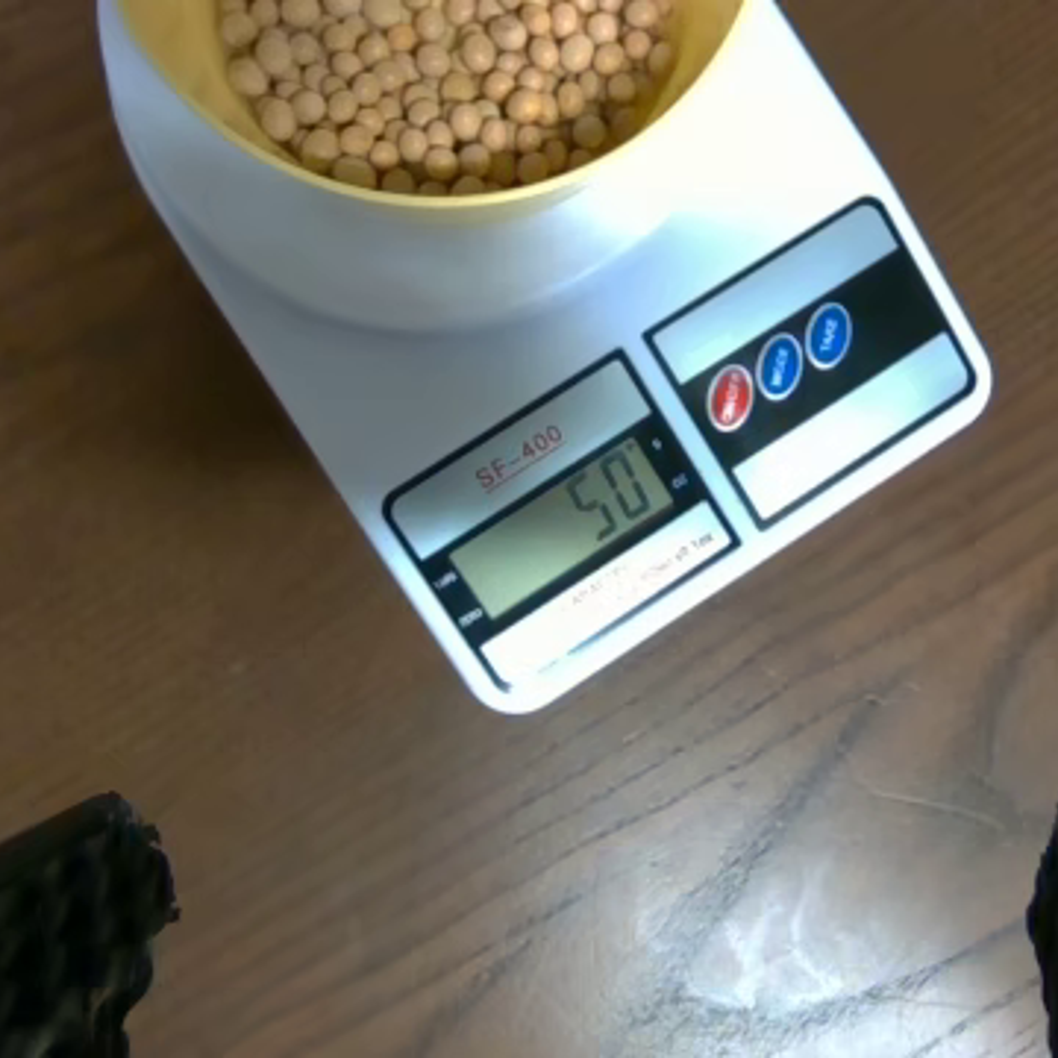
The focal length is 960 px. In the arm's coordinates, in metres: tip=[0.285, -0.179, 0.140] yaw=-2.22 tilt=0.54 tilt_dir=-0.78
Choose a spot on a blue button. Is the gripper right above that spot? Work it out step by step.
Blue button: pixel (830, 327)
Going straight down, the gripper lands at: (557, 708)
Error right in the image ≈ 0.063 m
Error up in the image ≈ 0.093 m
Image right, in the arm's axes = (cos(yaw), sin(yaw)) = (cos(-2.22), sin(-2.22)) = (-0.605, -0.797)
Image up, in the arm's axes = (-sin(yaw), cos(yaw)) = (0.797, -0.605)
Move = error right * image right + error up * image up = 0.063 * (-0.605, -0.797) + 0.093 * (0.797, -0.605) = (0.036, -0.106) m
Goal = tip + move = (0.285, -0.179) + (0.036, -0.106) = (0.321, -0.285) m
Distance to move = sqrt(0.036^2 + (-0.106)^2) = 0.112 m
Lined up (within 0.02 m)? 0.112 >= 0.02, so no
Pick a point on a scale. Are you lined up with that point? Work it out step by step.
Scale: pixel (583, 451)
Going straight down, the gripper lands at: (557, 708)
Error right in the image ≈ 0.004 m
Error up in the image ≈ 0.062 m
Image right, in the arm's axes = (cos(yaw), sin(yaw)) = (cos(-2.22), sin(-2.22)) = (-0.605, -0.797)
Image up, in the arm's axes = (-sin(yaw), cos(yaw)) = (0.797, -0.605)
Move = error right * image right + error up * image up = 0.004 * (-0.605, -0.797) + 0.062 * (0.797, -0.605) = (0.047, -0.041) m
Goal = tip + move = (0.285, -0.179) + (0.047, -0.041) = (0.332, -0.220) m
Distance to move = sqrt(0.047^2 + (-0.041)^2) = 0.062 m
Lined up (within 0.02 m)? 0.062 >= 0.02, so no
